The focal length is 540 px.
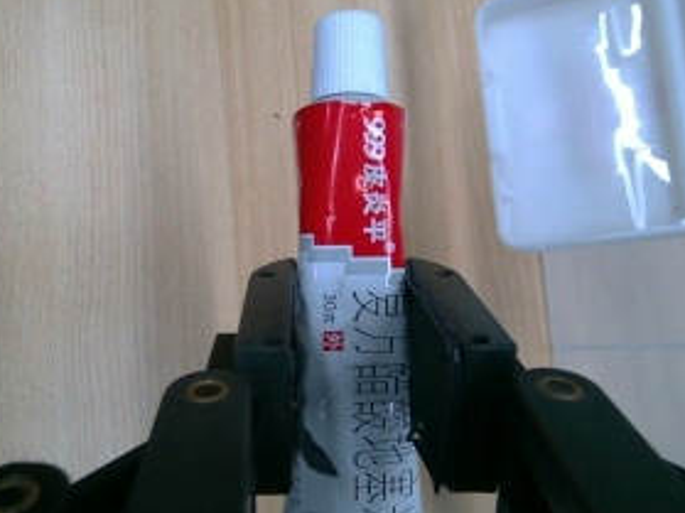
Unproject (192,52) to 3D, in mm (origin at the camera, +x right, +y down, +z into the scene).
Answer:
(-55, -75, 193)

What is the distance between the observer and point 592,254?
21.0 centimetres

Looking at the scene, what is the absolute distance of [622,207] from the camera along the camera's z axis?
0.130m

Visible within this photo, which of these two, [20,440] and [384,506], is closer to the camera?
[384,506]

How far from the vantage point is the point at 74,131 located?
18.0 centimetres

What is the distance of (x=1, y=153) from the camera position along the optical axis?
0.174 metres

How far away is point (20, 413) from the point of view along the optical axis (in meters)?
0.162

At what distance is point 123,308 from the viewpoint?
0.173 meters

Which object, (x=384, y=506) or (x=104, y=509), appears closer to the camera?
(x=104, y=509)

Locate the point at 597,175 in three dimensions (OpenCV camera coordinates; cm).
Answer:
(6.2, -2.0, 13.5)

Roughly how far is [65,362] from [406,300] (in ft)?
0.414

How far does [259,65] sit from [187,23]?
3.0 centimetres

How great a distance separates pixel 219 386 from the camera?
71 mm

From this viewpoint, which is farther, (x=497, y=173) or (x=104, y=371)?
(x=104, y=371)

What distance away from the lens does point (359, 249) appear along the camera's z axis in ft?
0.317

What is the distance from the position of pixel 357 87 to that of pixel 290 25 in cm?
11.7

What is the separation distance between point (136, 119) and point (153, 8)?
0.143ft

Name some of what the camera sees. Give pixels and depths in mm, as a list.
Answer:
- red-and-white tube (352, 204): 97 mm
